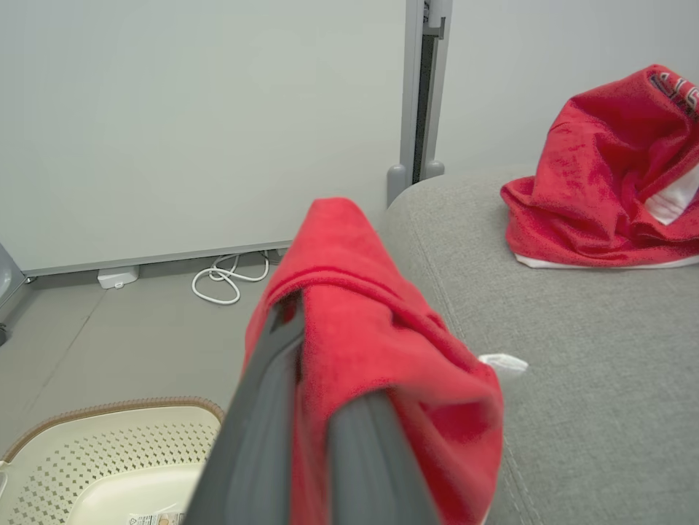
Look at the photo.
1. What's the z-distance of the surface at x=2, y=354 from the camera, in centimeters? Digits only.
67.8
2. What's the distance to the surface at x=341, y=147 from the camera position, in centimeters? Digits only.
70.9
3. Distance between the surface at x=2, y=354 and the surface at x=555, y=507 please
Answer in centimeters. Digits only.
99.1
